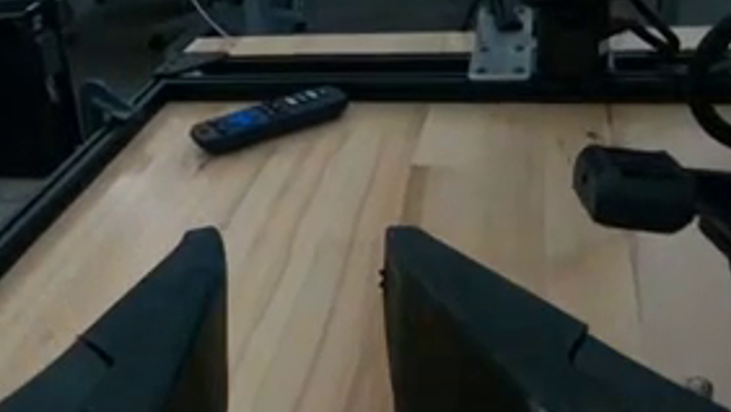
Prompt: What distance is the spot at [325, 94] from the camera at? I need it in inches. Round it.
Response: ~29 in.

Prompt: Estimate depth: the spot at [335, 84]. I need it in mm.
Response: ~763 mm.

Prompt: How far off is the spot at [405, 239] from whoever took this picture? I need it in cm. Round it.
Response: ~10 cm.

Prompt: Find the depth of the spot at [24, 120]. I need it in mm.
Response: ~2435 mm.

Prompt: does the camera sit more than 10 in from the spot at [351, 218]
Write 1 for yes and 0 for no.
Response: 1

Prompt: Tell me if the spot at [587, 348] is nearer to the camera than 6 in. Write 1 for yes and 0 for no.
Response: 1

